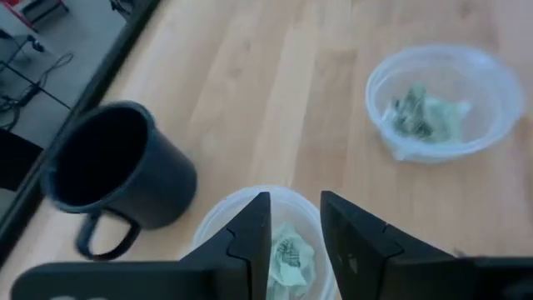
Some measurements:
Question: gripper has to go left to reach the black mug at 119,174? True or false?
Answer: true

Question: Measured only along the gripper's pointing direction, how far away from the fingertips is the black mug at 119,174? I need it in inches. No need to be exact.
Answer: 6 inches

